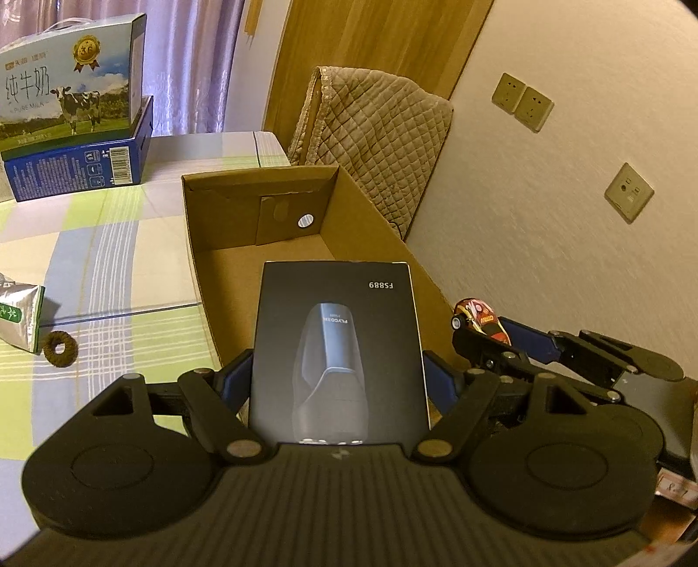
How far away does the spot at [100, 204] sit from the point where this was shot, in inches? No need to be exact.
17 in, roughly.
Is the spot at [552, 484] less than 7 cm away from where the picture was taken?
Yes.
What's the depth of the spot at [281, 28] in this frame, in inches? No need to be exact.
Around 21 in.
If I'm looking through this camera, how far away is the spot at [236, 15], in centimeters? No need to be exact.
Roughly 97 cm.
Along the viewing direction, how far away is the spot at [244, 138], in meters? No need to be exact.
Its depth is about 0.66 m.
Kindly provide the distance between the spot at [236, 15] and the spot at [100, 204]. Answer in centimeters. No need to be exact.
Around 110 cm, point to point.
